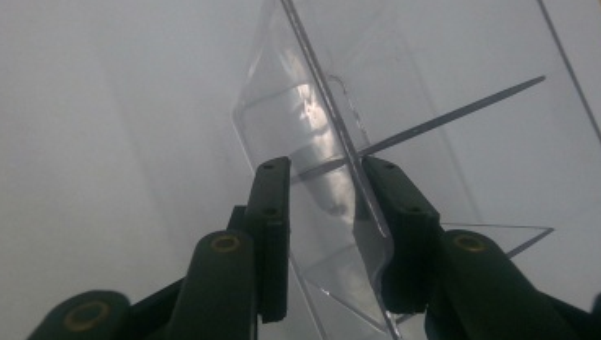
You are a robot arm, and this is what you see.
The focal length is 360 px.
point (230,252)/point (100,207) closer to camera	Point (230,252).
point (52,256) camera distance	13.7 cm.
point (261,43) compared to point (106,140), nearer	Point (106,140).
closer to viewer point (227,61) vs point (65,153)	Point (65,153).
